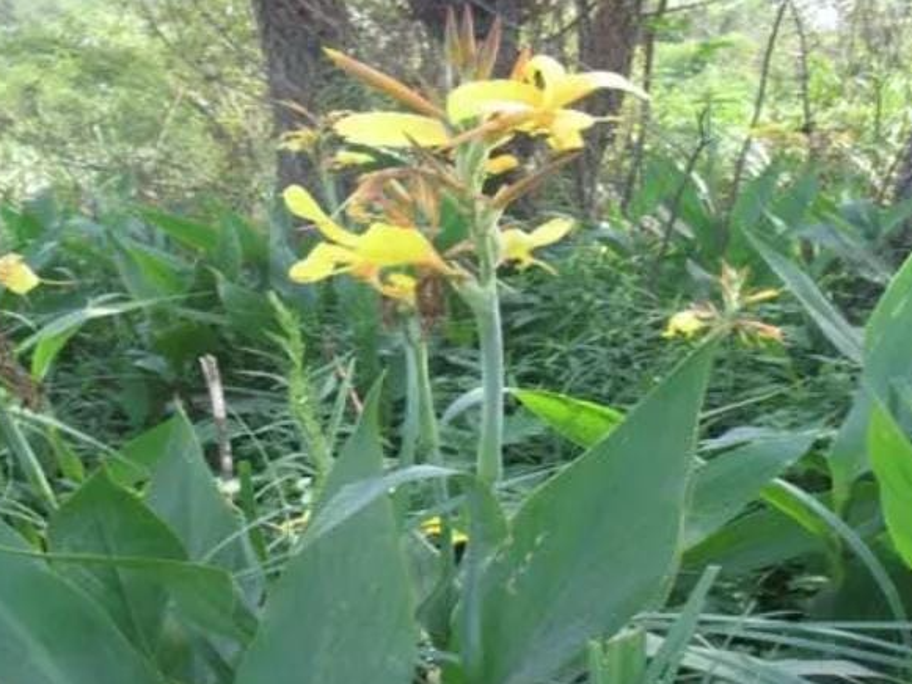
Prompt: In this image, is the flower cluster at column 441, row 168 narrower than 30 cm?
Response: yes

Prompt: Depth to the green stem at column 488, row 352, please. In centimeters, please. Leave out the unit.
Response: 128.5

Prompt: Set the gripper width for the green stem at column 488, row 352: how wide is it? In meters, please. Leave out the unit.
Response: 0.011

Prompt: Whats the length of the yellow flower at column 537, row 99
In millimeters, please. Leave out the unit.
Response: 93

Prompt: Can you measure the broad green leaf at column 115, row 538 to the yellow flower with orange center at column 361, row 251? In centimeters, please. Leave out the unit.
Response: 22.2

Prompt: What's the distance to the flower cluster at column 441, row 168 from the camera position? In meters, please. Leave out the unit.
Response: 1.265

